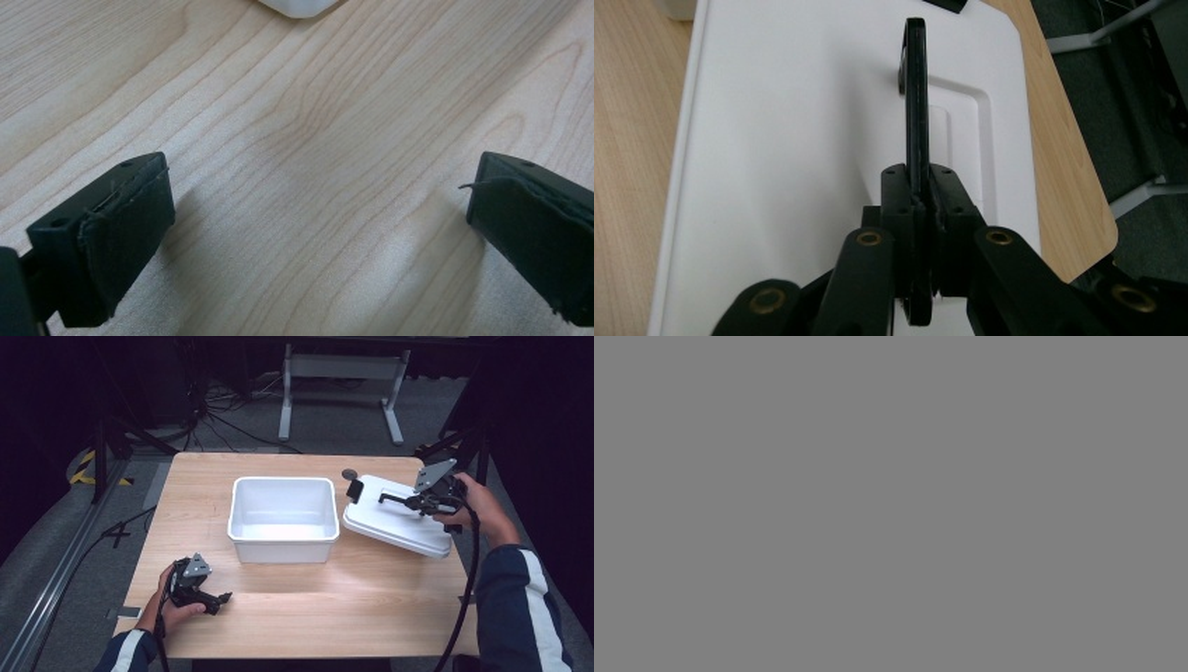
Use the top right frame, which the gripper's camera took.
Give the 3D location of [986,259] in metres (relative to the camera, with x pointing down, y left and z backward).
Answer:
(0.020, -0.021, -0.065)

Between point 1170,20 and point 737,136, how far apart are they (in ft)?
5.139

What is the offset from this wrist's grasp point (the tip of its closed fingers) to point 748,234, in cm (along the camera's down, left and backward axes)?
(2.6, 7.8, -3.5)

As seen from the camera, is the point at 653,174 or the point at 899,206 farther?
the point at 653,174

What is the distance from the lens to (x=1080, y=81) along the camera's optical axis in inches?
51.59

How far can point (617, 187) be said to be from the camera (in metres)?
0.203

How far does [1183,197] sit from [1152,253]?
1.335 ft

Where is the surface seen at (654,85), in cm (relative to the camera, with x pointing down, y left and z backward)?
(-6.0, 17.1, -21.9)

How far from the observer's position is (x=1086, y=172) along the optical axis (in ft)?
1.245

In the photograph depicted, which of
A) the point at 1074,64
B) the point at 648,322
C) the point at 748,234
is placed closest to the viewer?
the point at 748,234

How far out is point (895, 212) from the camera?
0.081m

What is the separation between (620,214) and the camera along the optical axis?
0.202 m

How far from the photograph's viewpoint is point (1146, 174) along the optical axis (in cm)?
141.5

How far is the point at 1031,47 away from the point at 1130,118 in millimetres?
1412

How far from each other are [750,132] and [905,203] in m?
0.114

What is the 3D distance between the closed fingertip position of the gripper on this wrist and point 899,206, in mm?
30

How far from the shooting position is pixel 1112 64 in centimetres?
142.1

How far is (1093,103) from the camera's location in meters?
1.323

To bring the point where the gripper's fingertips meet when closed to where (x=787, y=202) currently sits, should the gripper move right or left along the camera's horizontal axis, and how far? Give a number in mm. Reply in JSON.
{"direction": "left", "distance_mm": 64}

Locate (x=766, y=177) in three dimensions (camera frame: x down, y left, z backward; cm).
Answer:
(0.5, 6.6, -16.2)

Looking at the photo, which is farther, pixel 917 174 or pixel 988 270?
pixel 917 174

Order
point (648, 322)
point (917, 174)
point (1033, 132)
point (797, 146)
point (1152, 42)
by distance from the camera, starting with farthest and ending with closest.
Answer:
point (1152, 42), point (1033, 132), point (648, 322), point (797, 146), point (917, 174)

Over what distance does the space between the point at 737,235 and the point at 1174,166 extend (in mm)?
2023

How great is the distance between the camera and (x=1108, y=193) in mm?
1294

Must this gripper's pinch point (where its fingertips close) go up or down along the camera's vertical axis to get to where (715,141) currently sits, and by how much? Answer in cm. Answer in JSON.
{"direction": "up", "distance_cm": 2.0}

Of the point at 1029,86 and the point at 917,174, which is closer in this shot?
the point at 917,174

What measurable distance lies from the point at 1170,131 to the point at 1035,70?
1.646m
